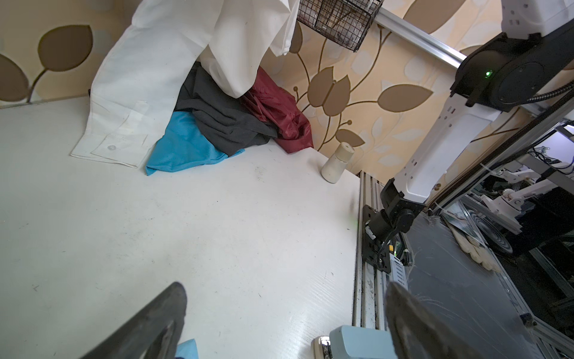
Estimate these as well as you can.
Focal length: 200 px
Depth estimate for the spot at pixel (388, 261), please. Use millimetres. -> 477
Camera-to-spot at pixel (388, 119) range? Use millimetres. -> 693
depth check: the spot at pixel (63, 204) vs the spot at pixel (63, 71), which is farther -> spot at pixel (63, 71)
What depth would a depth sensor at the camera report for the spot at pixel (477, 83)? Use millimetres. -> 314
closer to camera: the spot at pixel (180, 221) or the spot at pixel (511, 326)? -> spot at pixel (180, 221)
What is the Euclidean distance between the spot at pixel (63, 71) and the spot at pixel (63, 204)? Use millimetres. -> 316
